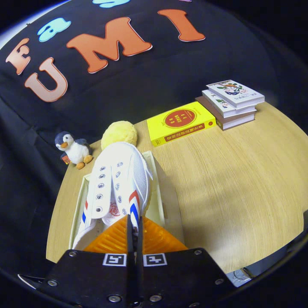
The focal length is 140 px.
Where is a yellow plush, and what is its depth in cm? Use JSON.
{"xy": [119, 133], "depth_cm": 54.8}
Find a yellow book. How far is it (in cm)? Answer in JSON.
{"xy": [180, 124], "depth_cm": 52.0}
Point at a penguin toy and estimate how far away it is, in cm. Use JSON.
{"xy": [74, 150], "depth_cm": 66.2}
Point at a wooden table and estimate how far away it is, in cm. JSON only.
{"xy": [241, 188], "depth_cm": 27.8}
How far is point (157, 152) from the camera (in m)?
0.53
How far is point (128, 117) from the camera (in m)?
0.84
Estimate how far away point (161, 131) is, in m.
0.54
